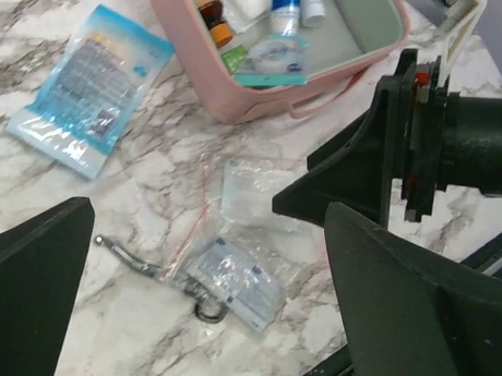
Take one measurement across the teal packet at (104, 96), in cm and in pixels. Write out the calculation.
True size ≈ 9.0 cm
Edges: (55, 66), (132, 114)
Size in pixels = √((132 − 55)² + (114 − 66)²) = 91 px
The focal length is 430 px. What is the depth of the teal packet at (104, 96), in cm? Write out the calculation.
Distance = focal length × true size / size in pixels = 430 × 9.0 / 91 = 42.5 cm
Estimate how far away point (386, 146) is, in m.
0.233
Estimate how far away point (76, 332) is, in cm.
38.0
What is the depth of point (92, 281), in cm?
39.5
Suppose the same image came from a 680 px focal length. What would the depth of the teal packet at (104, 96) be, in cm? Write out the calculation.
Distance = focal length × true size / size in pixels = 680 × 9.0 / 91 = 67.3 cm
